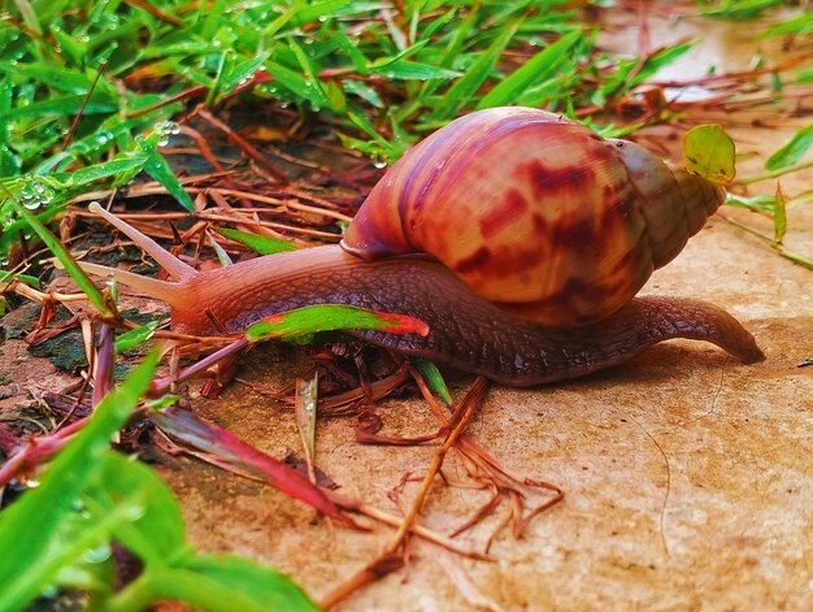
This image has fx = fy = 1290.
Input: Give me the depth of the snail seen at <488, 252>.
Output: 22.0cm
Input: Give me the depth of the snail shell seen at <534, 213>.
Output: 21.7cm
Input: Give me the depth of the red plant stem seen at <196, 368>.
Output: 21.3cm
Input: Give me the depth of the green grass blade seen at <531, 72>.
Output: 31.3cm
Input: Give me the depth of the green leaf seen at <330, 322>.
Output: 21.9cm
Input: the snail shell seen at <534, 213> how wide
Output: 3.5cm
